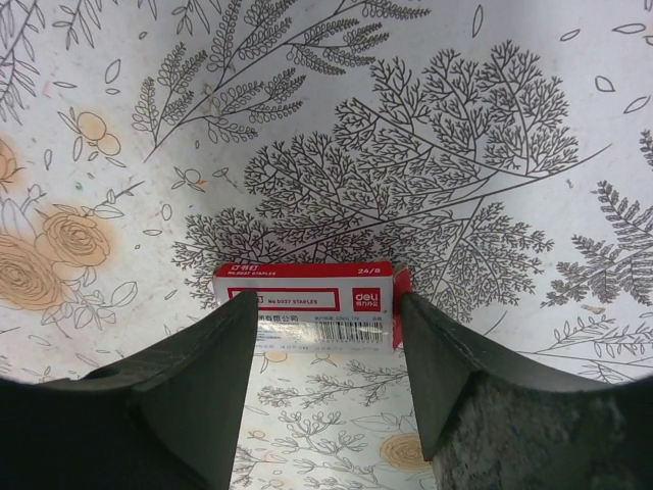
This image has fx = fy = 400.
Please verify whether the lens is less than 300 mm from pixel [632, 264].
yes
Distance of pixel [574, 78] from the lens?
113 mm
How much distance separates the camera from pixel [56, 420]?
46 mm
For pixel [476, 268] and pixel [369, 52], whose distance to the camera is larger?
pixel [476, 268]
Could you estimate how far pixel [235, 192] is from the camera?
144 mm
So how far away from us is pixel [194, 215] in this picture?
151 mm
